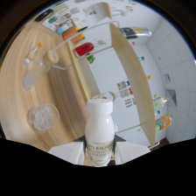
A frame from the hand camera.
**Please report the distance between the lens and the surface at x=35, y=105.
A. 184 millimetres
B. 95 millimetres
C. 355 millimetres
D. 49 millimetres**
A.

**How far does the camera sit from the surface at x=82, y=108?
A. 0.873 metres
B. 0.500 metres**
B.

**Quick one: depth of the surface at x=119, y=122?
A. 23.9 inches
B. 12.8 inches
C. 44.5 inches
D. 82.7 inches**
D.

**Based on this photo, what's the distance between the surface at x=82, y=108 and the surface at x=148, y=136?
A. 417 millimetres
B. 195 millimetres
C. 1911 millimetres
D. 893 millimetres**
A.

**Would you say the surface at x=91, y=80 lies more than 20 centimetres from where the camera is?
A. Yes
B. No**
A.

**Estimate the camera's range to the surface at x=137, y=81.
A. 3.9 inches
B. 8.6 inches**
B.

